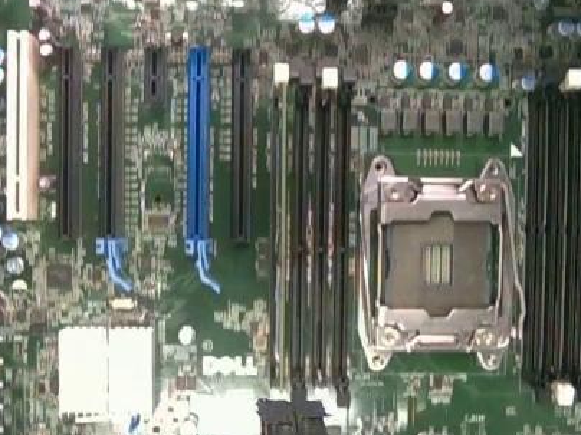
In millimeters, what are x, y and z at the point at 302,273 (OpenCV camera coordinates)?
(6, 27, 274)

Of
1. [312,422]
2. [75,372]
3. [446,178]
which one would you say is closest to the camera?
[312,422]

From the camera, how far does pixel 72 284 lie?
26.9 centimetres

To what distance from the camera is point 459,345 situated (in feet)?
0.90

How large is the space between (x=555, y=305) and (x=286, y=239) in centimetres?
13.6

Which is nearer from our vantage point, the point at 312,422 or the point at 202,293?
the point at 312,422

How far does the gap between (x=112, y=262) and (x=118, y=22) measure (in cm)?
11.6

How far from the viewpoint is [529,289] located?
0.28m

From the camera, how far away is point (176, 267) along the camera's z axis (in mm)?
272

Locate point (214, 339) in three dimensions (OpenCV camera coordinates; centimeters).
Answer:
(-3.7, 6.0, 27.3)

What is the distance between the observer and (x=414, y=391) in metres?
0.28

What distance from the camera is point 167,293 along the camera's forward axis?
272 mm

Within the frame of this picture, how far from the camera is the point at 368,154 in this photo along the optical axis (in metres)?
0.28

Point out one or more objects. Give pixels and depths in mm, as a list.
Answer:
- socket (440, 263): 277 mm

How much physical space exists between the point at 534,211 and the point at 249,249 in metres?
0.14

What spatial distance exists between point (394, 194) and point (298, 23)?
9.4cm

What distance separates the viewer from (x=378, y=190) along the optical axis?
276mm
